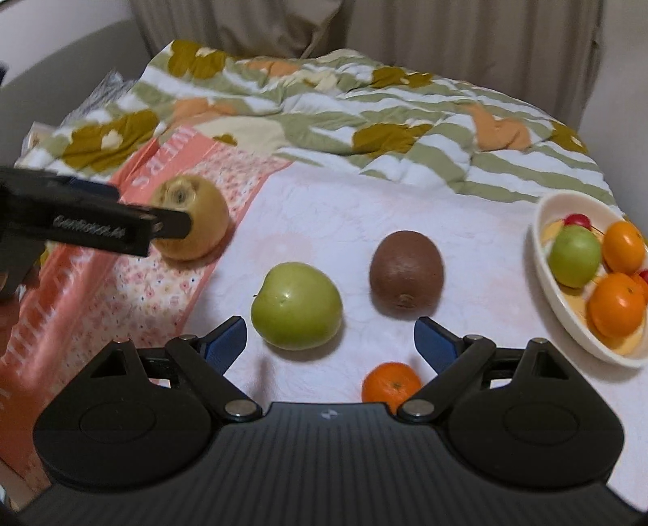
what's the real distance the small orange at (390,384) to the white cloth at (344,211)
about 16.4 cm

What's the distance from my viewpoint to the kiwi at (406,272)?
about 18.6 cm

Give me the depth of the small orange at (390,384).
about 14.8 cm

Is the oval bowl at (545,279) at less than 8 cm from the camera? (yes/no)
no

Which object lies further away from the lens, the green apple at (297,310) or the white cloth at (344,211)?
the white cloth

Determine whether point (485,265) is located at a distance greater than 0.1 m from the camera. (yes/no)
yes

